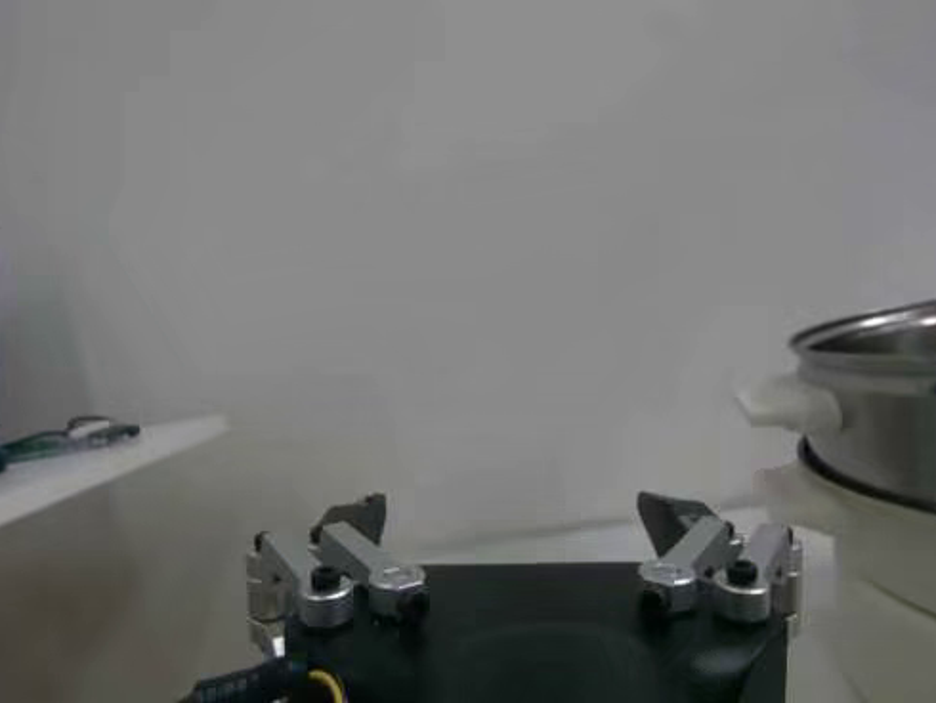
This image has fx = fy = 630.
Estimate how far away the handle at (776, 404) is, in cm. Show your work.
Physical size ≈ 5.3 cm
Edges: (738, 404), (837, 404)
Size in the image = 837 - 738 = 99 px
Depth = focal length * physical size / size in the image = 630 * 5.3 / 99 = 33.7 cm
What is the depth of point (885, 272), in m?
0.678
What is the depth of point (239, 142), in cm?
75.6
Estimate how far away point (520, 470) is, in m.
0.754
